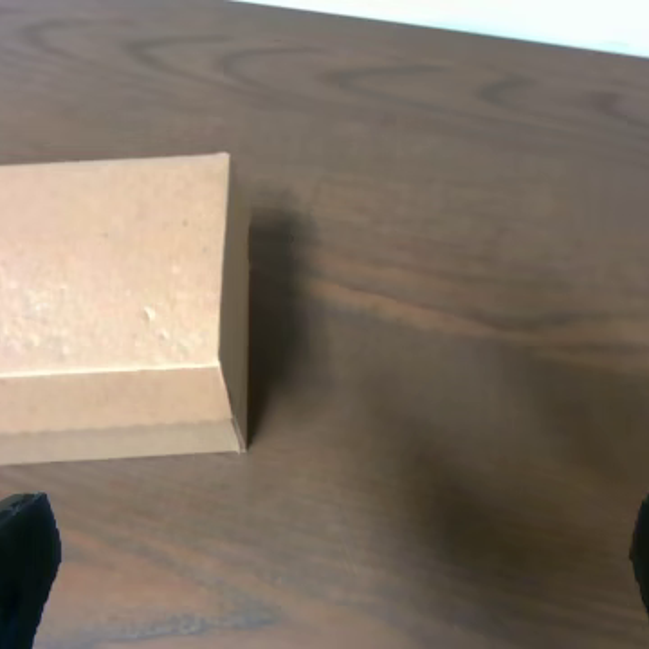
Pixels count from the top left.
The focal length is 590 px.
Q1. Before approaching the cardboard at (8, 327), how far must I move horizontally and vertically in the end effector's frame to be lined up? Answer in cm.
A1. left: 14.1 centimeters / down: 3.5 centimeters

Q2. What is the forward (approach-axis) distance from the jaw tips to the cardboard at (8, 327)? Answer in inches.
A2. 6.0 inches

